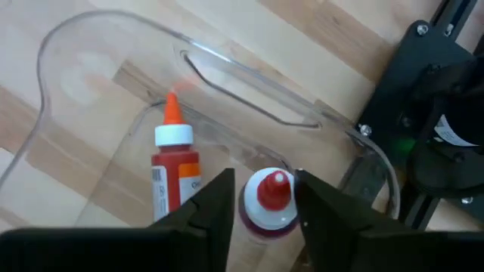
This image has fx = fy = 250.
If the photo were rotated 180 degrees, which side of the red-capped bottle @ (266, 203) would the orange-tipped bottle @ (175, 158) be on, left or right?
right
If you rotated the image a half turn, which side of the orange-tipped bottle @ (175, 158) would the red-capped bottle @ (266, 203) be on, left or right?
left
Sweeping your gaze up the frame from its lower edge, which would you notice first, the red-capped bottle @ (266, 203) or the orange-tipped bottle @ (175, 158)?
the red-capped bottle
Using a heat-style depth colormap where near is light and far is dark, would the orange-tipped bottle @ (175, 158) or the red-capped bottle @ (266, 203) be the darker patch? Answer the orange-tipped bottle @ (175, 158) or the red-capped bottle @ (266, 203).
the orange-tipped bottle
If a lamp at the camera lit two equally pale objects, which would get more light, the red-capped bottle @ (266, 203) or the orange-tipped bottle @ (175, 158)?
the red-capped bottle
